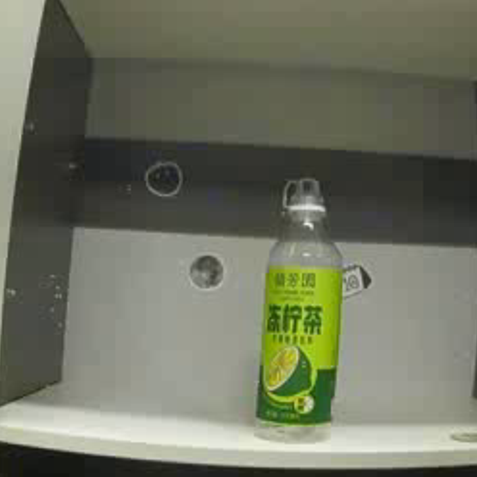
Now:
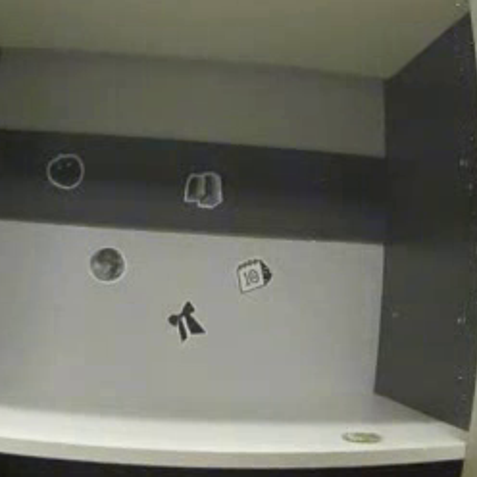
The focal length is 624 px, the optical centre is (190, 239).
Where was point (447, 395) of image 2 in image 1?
out of view
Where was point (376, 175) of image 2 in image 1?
[471, 179]
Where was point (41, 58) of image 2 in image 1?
[134, 68]
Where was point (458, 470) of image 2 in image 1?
out of view
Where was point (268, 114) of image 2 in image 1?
[363, 118]
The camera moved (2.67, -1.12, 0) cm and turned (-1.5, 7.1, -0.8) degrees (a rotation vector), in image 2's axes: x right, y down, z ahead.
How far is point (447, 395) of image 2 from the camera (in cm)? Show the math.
Same point in image 1: out of view, so can't triangulate
Depth by eye ≈ 53.9 cm
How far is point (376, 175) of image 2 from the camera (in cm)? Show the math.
Same point in image 1: (471, 179)
Lens distortion: too large to triangulate
Depth by eye ≈ 73.3 cm
